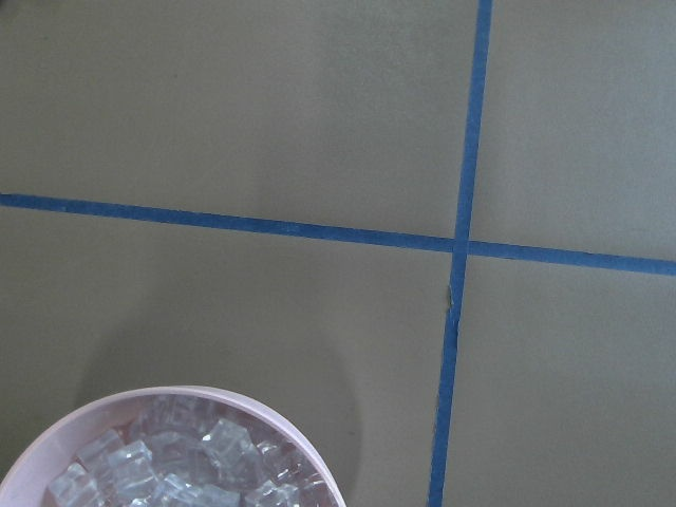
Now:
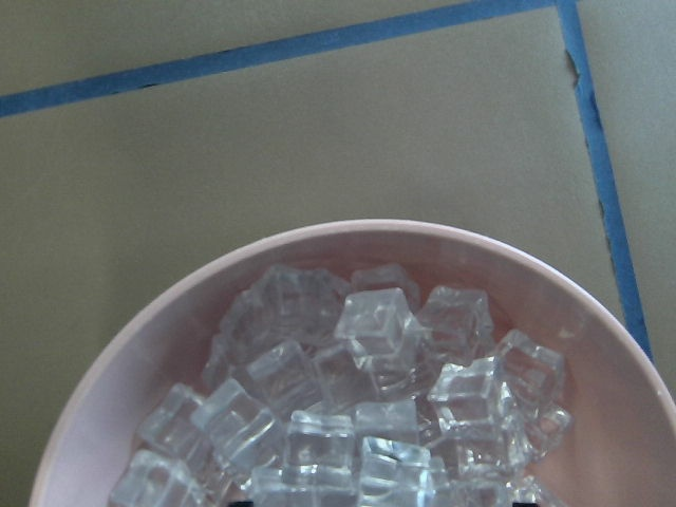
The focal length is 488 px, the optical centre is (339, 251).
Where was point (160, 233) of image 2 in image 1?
[141, 319]
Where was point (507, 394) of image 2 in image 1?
out of view
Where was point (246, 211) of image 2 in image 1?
[200, 323]
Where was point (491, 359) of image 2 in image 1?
[294, 487]
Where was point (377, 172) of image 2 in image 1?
[293, 326]
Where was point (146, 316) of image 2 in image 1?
[90, 407]
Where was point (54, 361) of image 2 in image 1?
[50, 378]
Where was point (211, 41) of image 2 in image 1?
[215, 206]
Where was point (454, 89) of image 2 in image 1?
[363, 287]
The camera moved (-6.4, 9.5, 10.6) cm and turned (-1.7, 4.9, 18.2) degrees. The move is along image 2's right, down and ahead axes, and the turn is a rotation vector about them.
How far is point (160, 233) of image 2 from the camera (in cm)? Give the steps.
Match in image 1: (141, 319)
Lens distortion: small
Corrected for the turn = (141, 319) rotated by (1.7, -4.9, -18.2) degrees = (123, 374)
Parallax in y = 374 − 233 = 141 px
Pixels from centre = 374 − 251 = 123 px
Depth = (focal length × move down − pixels from centre × move ahead) / parallax = (488 × 9.5 − 123 × 10.6) / 141 = (4636 − 1303.8) / 141 = 3332.2 / 141 = 23.6 cm
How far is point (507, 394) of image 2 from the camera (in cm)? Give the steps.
Match in image 1: out of view, so can't triangulate
Estimated depth ≈ 18.6 cm
